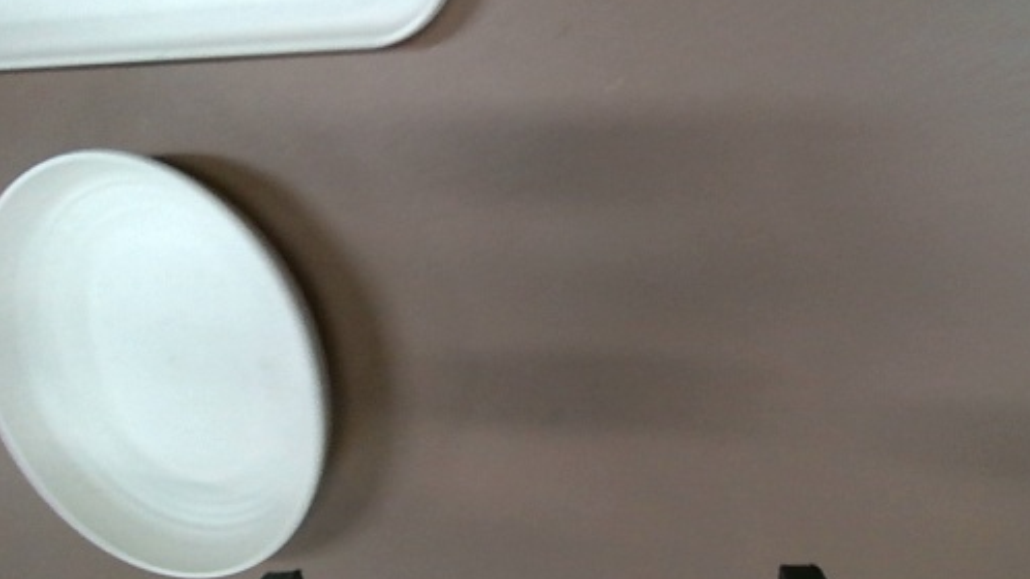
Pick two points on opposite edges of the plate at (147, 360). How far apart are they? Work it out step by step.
Real size: about 19.4 cm
Opposite edges: (33, 170), (265, 557)
Size in pixels = sqrt((265 - 33)^2 + (557 - 170)^2) = 451 px
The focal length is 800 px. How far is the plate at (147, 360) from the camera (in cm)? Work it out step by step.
Distance from the camera = focal length * real size / size in pixels = 800 * 19.4 / 451 = 34.4 cm
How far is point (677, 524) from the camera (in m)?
0.308
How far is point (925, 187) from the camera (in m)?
0.248
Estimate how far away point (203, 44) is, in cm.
31.3
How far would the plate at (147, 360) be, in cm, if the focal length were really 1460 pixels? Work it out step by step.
Distance from the camera = focal length * real size / size in pixels = 1460 * 19.4 / 451 = 62.8 cm
